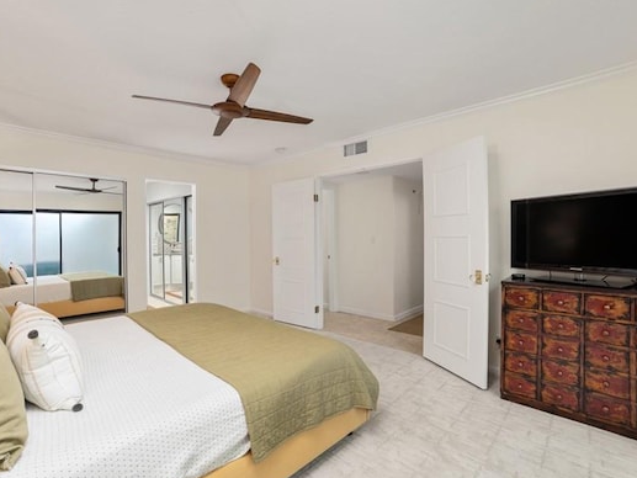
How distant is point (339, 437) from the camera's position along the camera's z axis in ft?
6.41

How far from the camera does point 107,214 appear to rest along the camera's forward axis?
4.09m

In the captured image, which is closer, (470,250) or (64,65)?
(64,65)

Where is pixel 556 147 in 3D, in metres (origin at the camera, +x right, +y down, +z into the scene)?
(1.96, -0.76, 2.83)

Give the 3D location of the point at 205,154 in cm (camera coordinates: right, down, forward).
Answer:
(-166, -123, 473)

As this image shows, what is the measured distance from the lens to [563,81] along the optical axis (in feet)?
8.94

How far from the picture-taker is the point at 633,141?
2.52m

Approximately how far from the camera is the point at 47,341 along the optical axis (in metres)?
1.33

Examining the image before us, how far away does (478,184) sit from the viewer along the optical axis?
2.86 m

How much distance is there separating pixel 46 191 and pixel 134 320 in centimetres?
225

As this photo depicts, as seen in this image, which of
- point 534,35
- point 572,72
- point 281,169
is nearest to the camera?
point 534,35

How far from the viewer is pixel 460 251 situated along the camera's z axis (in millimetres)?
3061

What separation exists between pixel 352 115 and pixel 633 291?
2.58m

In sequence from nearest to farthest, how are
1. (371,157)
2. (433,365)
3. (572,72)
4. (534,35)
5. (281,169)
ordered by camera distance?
(534,35) → (572,72) → (433,365) → (371,157) → (281,169)

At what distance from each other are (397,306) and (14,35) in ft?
16.4

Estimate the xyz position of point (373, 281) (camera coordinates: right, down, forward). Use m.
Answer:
(0.88, 0.69, 5.39)

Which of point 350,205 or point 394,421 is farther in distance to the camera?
point 350,205

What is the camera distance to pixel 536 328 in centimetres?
250

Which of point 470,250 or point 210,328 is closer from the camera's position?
point 210,328

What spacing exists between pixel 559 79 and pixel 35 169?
16.8 ft

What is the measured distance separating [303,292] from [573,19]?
379 centimetres

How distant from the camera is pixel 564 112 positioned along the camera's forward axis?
280cm

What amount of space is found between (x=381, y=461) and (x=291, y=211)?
136 inches
